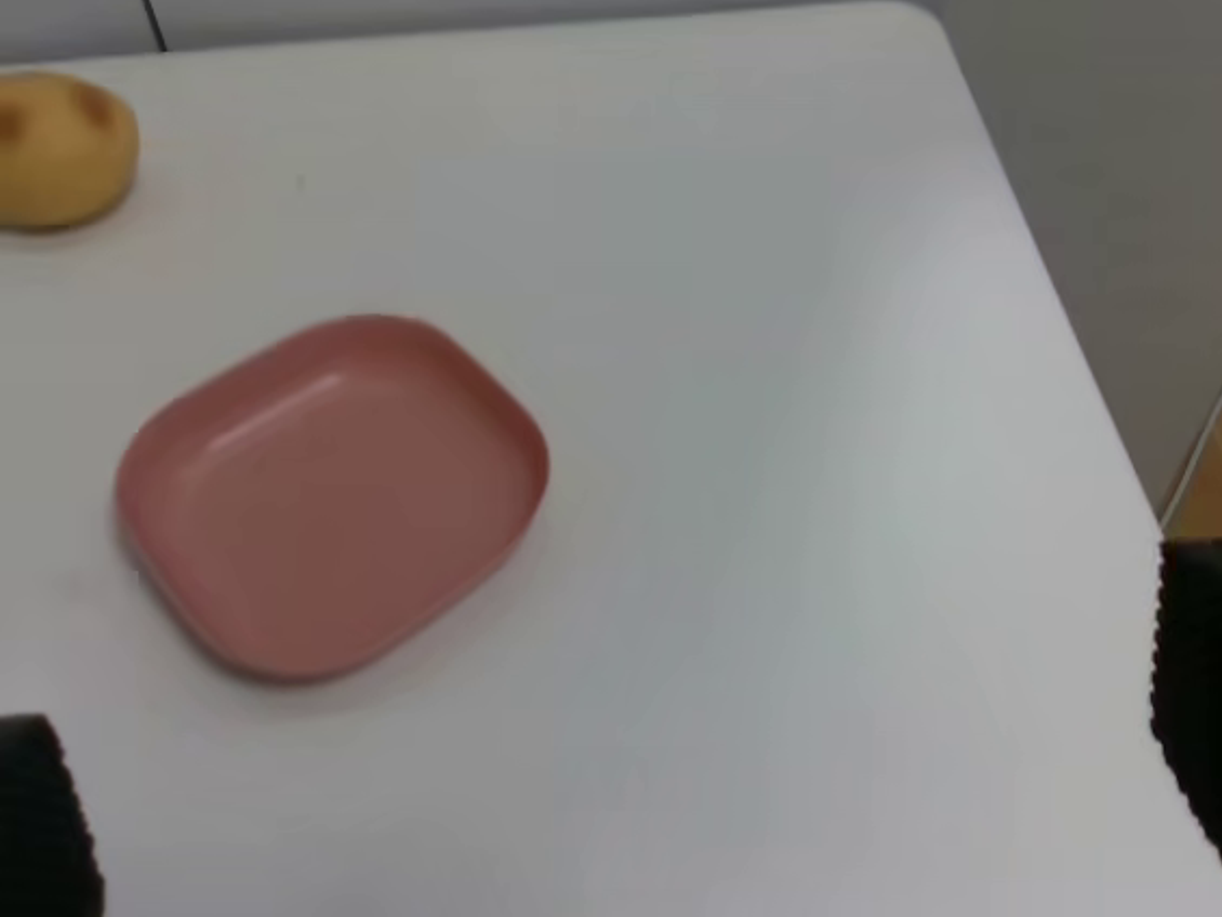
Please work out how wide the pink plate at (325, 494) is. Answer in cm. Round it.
Approximately 14 cm.
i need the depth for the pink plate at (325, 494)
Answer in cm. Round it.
48 cm from the camera.
